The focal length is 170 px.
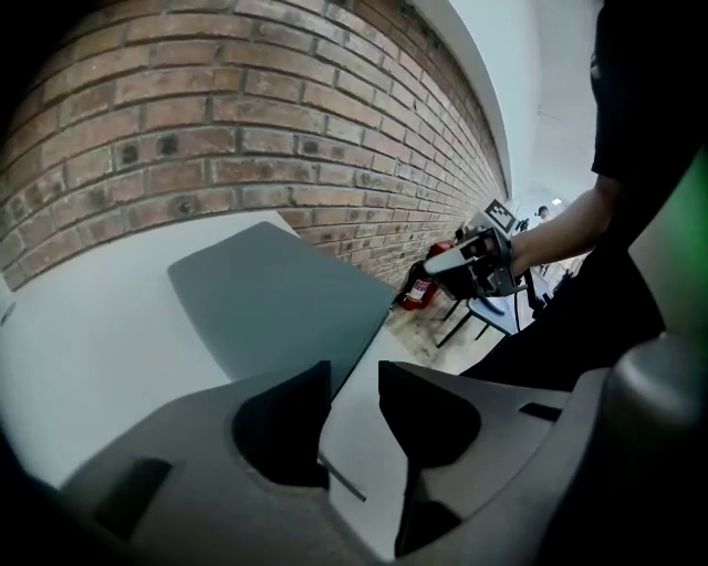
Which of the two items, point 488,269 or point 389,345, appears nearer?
point 389,345

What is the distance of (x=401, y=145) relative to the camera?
1.511 feet

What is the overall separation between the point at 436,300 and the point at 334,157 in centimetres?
149.1

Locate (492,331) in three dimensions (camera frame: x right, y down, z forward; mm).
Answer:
(1469, 544, 1430)

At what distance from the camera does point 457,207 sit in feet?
3.513

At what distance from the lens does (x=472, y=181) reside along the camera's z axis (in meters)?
1.013

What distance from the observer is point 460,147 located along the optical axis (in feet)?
2.185

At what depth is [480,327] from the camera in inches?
55.39

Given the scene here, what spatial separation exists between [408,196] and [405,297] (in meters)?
0.815

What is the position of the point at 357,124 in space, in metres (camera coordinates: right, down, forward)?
(0.010, -0.404, 0.340)

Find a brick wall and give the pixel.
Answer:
(220, 134)

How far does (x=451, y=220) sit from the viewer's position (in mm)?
1143

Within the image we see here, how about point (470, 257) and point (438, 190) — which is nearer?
point (470, 257)

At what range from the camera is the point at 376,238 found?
26.86 inches

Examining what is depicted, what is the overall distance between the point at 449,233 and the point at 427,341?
2.952ft

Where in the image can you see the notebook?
(277, 300)

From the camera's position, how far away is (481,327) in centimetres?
141.5

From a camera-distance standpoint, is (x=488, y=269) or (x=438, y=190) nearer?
(x=488, y=269)

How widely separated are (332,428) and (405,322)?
121.3 cm
